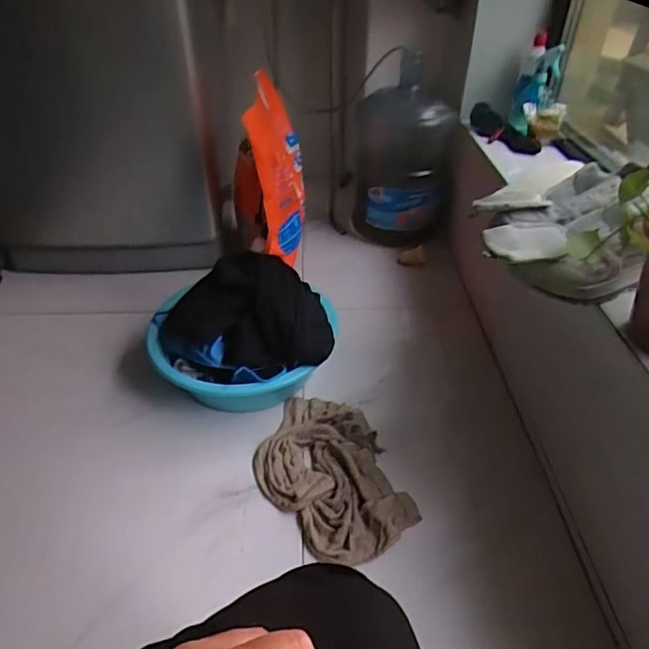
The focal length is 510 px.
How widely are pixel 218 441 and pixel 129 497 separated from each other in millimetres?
173

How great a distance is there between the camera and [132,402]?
988mm

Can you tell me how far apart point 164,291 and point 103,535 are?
629 millimetres

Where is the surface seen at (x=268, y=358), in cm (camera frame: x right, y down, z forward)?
(-10.0, 6.1, 90.2)

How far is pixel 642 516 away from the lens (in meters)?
0.706

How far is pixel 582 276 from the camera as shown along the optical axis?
26.86 inches

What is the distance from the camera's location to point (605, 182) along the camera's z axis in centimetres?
76.8

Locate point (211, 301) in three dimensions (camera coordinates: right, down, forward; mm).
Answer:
(-208, -43, 929)

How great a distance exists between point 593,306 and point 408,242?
2.538 ft

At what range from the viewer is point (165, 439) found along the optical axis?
941mm

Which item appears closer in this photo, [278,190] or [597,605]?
[597,605]

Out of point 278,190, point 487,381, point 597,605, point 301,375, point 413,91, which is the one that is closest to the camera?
point 597,605

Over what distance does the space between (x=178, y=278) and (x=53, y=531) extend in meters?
0.649

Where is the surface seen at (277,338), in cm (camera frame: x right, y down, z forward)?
(-8.4, 2.4, 90.1)

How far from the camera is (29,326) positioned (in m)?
1.115

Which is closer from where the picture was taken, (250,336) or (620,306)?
(620,306)

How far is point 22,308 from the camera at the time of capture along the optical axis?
1.136 metres

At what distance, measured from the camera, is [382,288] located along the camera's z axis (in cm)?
135.0

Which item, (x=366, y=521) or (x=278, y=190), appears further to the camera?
(x=278, y=190)

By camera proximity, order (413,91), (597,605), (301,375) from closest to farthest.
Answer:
(597,605) < (301,375) < (413,91)

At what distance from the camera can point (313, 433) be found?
897mm

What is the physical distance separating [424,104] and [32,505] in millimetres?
1238

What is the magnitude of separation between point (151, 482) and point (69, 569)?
17.0cm
